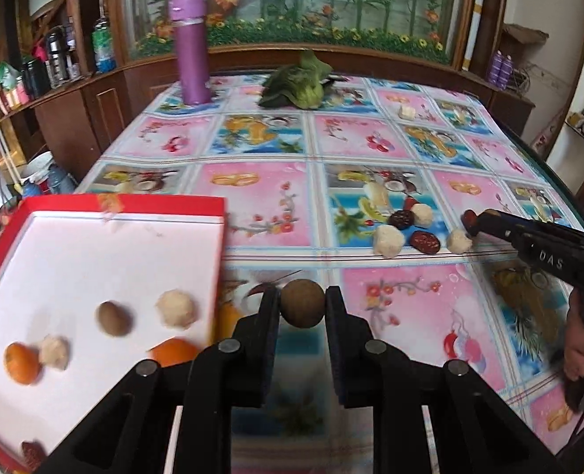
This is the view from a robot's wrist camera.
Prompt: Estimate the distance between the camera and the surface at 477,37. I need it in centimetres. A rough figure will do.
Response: From the look of it, the surface at 477,37 is 100 centimetres from the camera.

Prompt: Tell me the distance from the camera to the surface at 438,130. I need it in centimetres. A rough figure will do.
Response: From where the picture was taken, the surface at 438,130 is about 42 centimetres away.

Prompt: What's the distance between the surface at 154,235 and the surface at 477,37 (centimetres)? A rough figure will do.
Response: The segment joining the surface at 154,235 and the surface at 477,37 has a length of 187 centimetres.

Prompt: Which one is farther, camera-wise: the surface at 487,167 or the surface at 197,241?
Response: Between the surface at 487,167 and the surface at 197,241, the more distant from the lens is the surface at 487,167.

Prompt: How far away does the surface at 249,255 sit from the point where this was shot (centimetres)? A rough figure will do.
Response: The surface at 249,255 sits 22 centimetres from the camera.

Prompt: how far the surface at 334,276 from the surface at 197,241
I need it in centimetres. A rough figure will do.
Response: Between the surface at 334,276 and the surface at 197,241, the distance is 12 centimetres.

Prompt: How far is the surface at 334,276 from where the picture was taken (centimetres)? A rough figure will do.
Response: Relative to the camera, the surface at 334,276 sits at a depth of 21 centimetres.

